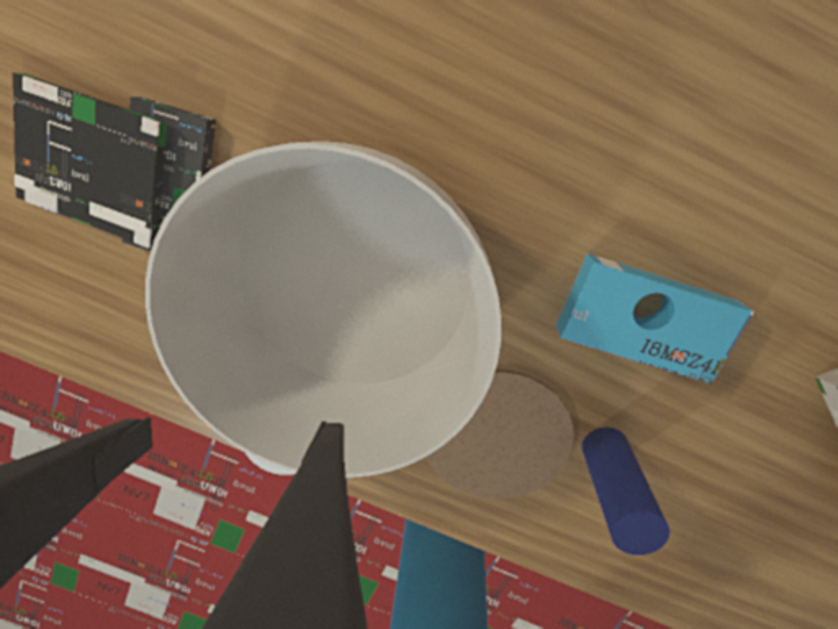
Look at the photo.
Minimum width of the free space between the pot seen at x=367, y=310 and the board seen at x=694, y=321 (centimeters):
5 cm
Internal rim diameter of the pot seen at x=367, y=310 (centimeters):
16 cm
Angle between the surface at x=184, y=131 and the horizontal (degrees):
0°
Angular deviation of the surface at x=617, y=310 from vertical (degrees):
90°
